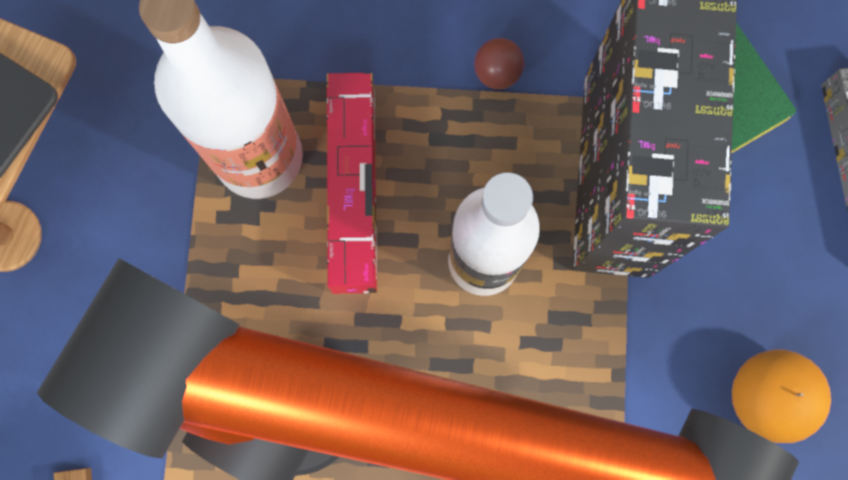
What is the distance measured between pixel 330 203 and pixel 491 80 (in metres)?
0.172

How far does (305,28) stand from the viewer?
0.849m

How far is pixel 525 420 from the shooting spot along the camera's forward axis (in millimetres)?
550

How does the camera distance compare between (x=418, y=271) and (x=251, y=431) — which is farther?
(x=418, y=271)

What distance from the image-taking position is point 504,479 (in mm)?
547

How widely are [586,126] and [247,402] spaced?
1.367 ft

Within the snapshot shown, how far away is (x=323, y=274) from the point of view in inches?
31.73

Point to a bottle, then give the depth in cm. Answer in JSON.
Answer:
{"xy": [493, 235], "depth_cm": 62.5}

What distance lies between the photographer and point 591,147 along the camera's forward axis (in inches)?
29.92

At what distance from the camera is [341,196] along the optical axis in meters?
0.770

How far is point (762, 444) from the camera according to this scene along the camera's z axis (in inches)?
22.98

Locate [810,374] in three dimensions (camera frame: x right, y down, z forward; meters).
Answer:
(0.294, 0.102, 0.731)

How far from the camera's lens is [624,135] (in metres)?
0.622

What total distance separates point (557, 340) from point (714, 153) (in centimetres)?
24.8

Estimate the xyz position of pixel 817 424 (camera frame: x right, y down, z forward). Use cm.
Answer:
(29.9, 14.0, 73.1)

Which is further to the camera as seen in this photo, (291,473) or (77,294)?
(77,294)

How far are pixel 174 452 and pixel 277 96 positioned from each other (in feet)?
1.006

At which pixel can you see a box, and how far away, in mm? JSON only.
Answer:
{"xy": [351, 183], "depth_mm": 772}

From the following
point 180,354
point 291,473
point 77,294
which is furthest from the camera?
point 77,294
